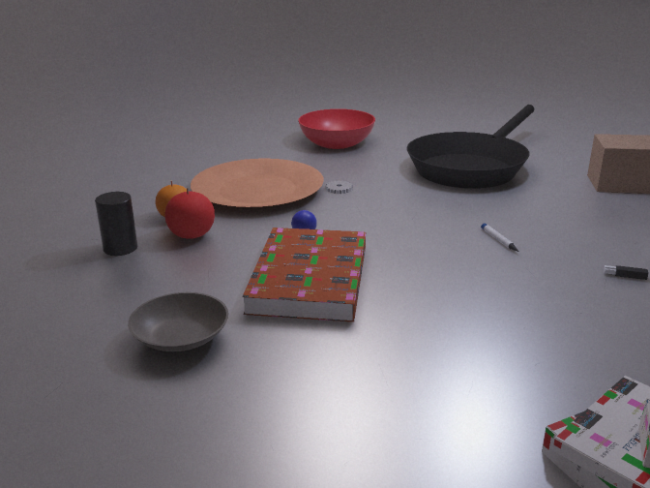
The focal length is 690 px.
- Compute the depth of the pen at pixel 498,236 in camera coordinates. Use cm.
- 112.0cm
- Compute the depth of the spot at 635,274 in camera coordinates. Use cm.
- 101.1cm
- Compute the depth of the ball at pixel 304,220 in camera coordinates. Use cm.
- 112.1cm
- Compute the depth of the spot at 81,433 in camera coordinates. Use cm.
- 71.8cm
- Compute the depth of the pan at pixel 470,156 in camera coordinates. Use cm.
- 148.4cm
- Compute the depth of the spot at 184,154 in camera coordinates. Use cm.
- 152.7cm
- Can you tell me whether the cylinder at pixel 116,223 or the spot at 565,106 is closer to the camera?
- The cylinder at pixel 116,223
